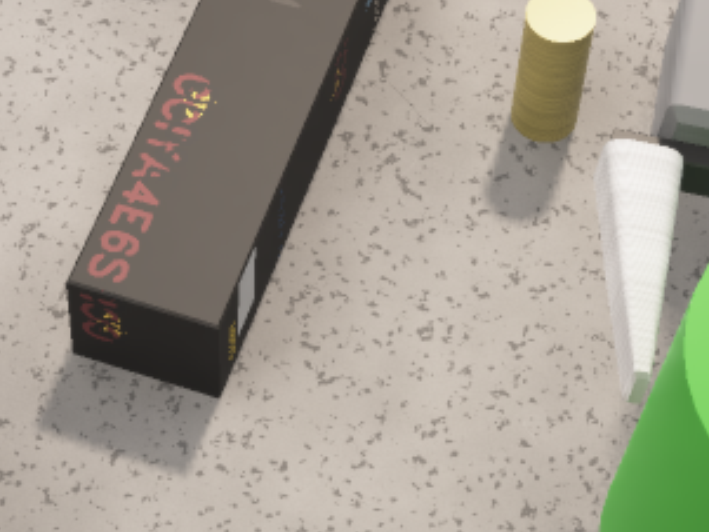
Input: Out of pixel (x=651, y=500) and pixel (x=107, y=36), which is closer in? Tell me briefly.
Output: Should be pixel (x=651, y=500).
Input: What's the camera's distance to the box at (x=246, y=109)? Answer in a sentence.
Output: I'd estimate 74.6 centimetres.
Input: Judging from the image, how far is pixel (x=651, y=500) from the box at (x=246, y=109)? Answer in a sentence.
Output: I'd say 21.3 centimetres.
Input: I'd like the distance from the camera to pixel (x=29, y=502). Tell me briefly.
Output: Depth: 71.6 centimetres.
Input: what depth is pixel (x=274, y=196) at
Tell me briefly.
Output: Looks like 73.0 centimetres.
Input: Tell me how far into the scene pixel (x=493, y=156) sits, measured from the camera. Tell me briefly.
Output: 78.8 centimetres.
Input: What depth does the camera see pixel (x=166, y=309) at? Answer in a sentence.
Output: It's about 70.7 centimetres away.
